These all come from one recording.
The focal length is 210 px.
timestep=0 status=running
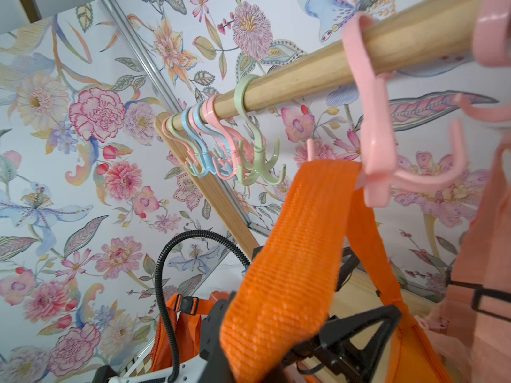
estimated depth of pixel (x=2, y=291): 22 inches
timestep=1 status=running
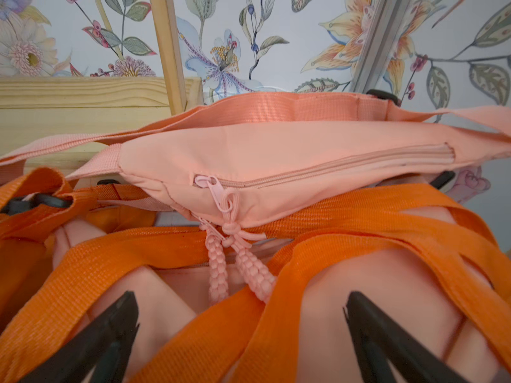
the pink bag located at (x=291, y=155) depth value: 7 inches
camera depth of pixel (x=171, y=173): 6 inches
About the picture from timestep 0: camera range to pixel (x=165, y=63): 26 inches
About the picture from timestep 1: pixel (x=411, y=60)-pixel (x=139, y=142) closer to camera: pixel (x=139, y=142)
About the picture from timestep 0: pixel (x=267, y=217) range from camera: 35 inches
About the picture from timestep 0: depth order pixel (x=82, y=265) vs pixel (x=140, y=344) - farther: pixel (x=140, y=344)
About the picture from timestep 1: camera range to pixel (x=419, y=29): 14 inches
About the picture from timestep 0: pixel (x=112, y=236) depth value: 28 inches
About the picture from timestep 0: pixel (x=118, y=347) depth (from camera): 31 inches
